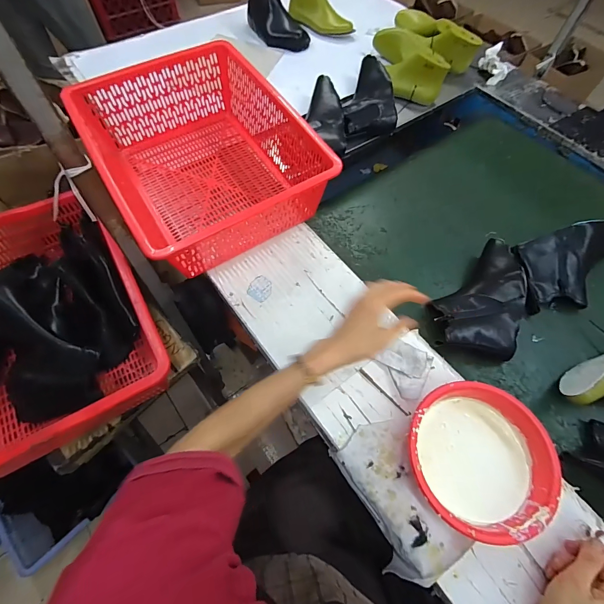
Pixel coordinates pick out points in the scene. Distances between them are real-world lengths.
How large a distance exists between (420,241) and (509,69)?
78.1cm

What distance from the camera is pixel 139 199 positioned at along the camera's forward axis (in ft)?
2.336

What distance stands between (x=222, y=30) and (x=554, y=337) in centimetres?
127.1

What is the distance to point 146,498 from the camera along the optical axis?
240mm

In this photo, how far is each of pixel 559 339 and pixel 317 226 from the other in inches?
21.14

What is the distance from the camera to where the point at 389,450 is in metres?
0.501

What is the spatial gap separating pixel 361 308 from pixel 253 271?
0.282m

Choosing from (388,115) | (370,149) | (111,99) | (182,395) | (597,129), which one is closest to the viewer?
(111,99)

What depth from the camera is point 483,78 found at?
3.319ft

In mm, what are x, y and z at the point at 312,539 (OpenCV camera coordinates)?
(16, 359, 496)

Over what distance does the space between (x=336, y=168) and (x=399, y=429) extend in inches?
17.68

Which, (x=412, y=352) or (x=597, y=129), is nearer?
(x=412, y=352)

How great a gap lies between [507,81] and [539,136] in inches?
11.27

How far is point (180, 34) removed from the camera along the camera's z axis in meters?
1.070

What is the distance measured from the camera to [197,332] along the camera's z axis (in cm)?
101.2

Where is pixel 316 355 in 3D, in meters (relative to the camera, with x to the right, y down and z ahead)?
(0.019, 0.071, 0.431)

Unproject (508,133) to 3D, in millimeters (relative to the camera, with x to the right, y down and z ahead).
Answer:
(605, -494, 961)

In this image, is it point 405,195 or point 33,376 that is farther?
point 405,195

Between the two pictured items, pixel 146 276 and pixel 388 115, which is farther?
pixel 388 115

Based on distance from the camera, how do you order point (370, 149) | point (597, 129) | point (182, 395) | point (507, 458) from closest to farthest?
point (507, 458), point (597, 129), point (182, 395), point (370, 149)

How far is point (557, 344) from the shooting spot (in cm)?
62.7

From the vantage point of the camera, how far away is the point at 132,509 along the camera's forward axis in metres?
0.223

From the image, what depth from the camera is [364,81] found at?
897 millimetres
